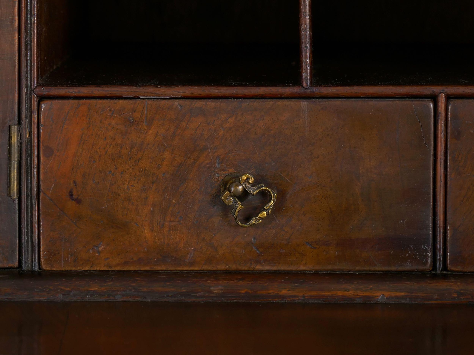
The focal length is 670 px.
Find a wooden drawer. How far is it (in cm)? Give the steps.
Position in the image: (201, 142)
Edge pixels: (42, 184), (432, 184)
Apparent span = 432 - 42 = 390 px
Physical span ≈ 20.5 cm
Depth = focal length * physical span / apparent span = 670 * 20.5 / 390 = 35.2 cm
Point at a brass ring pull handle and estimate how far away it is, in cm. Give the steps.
Position in the image: (241, 192)
Edge pixels: (224, 178), (267, 215)
Apparent span = sqrt((267 - 224)^2 + (215 - 178)^2) = 57 px
Physical span ≈ 3.0 cm
Depth = focal length * physical span / apparent span = 670 * 3.0 / 57 = 35.3 cm
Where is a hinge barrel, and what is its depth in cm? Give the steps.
Position in the image: (13, 161)
Edge pixels: (12, 197), (14, 124)
Apparent span = sqrt((14 - 12)^2 + (197 - 124)^2) = 73 px
Physical span ≈ 3.8 cm
Depth = focal length * physical span / apparent span = 670 * 3.8 / 73 = 34.9 cm
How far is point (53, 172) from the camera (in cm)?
35.1
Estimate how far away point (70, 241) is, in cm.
35.4
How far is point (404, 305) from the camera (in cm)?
35.0
